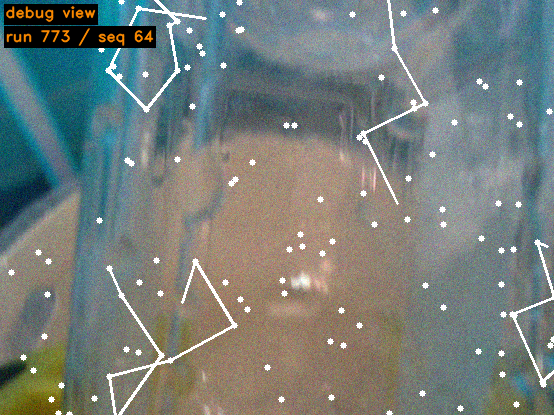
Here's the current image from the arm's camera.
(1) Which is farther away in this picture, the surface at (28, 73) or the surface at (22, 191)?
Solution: The surface at (22, 191), I'd say.
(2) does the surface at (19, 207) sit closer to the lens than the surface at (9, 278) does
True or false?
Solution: False
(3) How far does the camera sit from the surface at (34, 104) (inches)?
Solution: I'd estimate 7.0in.
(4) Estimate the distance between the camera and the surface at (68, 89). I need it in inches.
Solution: I'd say 7.4in.
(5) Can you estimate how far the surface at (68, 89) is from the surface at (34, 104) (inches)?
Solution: Close to 0.8in.
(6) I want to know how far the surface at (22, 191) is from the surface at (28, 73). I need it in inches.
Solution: It comes to 2.8in.
